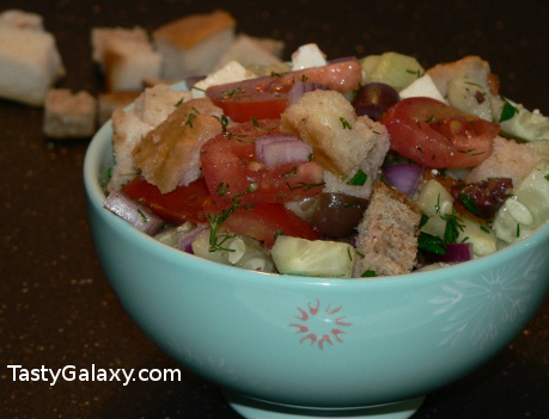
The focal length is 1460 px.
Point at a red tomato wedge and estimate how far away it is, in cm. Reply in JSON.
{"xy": [279, 88], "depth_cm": 42.5}
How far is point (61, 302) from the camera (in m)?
0.483
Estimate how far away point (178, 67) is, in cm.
65.0
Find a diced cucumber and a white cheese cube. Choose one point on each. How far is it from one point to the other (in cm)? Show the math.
Diced cucumber: at (313, 257), depth ~ 37.3 cm
White cheese cube: at (221, 78), depth ~ 44.4 cm
Difference in the image plane ~ 5.8 cm
Depth difference = 44.4 - 37.3 = 7.1 cm
Straight-line distance = sqrt(difference in the image plane**2 + depth difference**2) = sqrt(5.8**2 + 7.1**2) = 9.2 cm
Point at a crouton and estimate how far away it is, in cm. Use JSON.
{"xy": [339, 140], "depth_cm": 39.2}
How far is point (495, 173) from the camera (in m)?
0.414
